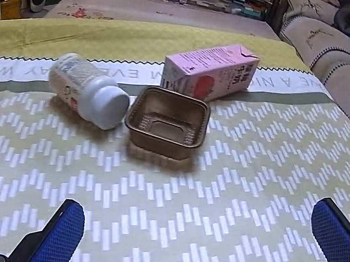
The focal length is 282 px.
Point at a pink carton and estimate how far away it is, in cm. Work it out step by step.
Pixel: (211, 73)
Opposite edges: (206, 48), (214, 100)
Apparent span = sqrt((214 - 206)^2 + (100 - 48)^2) = 53 px
True span ≈ 6.2 cm
Distance from the camera = focal length * true span / apparent span = 282 * 6.2 / 53 = 33.0 cm
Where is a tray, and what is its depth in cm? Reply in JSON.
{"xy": [168, 123], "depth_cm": 28.9}
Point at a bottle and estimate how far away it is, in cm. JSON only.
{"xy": [88, 91], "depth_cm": 24.9}
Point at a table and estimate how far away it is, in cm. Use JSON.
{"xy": [152, 237], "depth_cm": 19.8}
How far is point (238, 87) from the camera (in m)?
0.366
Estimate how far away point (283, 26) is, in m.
2.108
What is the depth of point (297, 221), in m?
0.237
